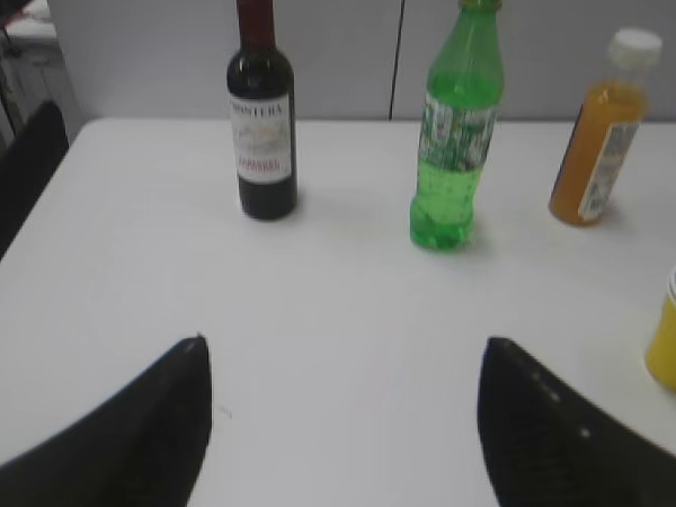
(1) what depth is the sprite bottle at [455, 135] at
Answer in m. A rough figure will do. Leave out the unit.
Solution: 0.45
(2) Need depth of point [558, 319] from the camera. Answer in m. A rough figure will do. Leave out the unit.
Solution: 0.48
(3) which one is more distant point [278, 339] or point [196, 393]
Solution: point [278, 339]
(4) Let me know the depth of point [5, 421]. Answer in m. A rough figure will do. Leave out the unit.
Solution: 0.39
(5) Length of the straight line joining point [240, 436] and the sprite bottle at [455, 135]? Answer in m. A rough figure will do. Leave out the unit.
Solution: 0.28
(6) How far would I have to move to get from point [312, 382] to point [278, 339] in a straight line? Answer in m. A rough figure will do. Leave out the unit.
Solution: 0.05
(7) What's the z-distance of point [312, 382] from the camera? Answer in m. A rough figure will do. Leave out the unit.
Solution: 0.43
